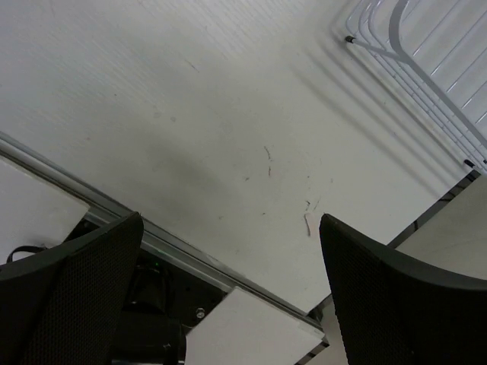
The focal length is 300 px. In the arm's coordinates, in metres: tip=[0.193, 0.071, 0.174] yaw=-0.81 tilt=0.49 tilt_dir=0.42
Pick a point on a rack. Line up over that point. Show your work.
Rack: pixel (428, 43)
Spot straight below the gripper: (208, 135)
Gap right in the image ≈ 0.224 m
Gap up in the image ≈ 0.088 m
Image right, in the arm's axes = (cos(yaw), sin(yaw)) = (cos(-0.81), sin(-0.81)) = (0.689, -0.724)
Image up, in the arm's axes = (-sin(yaw), cos(yaw)) = (0.724, 0.689)
Move = gap right × image right + gap up × image up = 0.224 × (0.689, -0.724) + 0.088 × (0.724, 0.689) = (0.218, -0.102) m
New position = tip + move = (0.193, 0.071) + (0.218, -0.102) = (0.411, -0.031) m
Length of the move = √(0.218² + (-0.102)²) = 0.241 m
Already lined up (within 0.02 m)? 0.241 ≥ 0.02, so no
